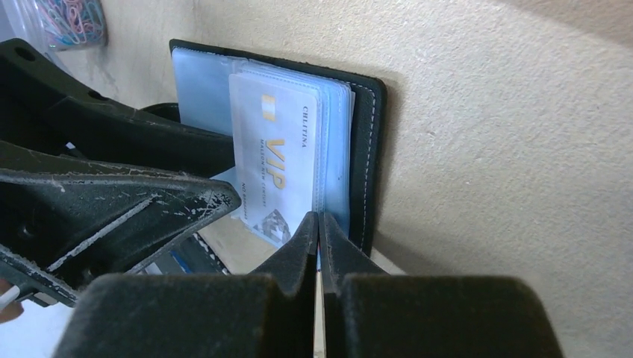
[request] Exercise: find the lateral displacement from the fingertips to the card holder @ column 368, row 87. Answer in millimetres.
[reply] right: 18 millimetres
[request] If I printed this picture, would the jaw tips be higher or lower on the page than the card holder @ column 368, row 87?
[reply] lower
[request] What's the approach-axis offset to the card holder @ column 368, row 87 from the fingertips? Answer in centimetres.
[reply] approximately 1.7 centimetres
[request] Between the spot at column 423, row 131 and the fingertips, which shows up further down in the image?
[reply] the fingertips
